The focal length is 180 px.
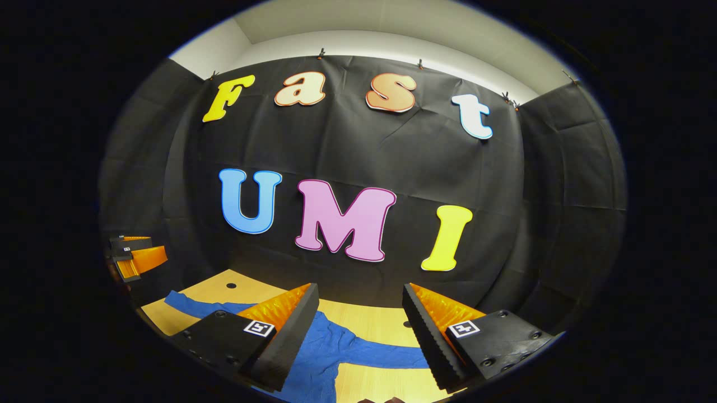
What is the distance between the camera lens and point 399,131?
0.588 m

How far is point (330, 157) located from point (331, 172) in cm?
6.2

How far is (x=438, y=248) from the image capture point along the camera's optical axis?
636 millimetres

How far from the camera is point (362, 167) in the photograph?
1.978ft

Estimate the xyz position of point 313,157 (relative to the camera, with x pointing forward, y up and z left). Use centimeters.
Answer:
(60.8, 20.0, 16.6)

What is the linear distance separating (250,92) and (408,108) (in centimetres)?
72.3

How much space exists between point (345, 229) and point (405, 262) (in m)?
0.279

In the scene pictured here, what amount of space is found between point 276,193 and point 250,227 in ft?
0.705

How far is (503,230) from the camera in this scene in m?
0.621

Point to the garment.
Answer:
(322, 358)

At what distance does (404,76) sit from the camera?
1.840 feet

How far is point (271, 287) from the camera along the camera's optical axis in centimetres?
71.1

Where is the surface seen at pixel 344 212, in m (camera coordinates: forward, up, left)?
(0.630, -0.028, 0.052)

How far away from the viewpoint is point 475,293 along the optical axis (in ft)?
2.195

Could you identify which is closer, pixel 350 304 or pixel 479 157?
pixel 479 157

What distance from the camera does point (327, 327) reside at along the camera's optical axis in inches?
19.54

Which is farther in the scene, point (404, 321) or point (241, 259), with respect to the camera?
point (241, 259)
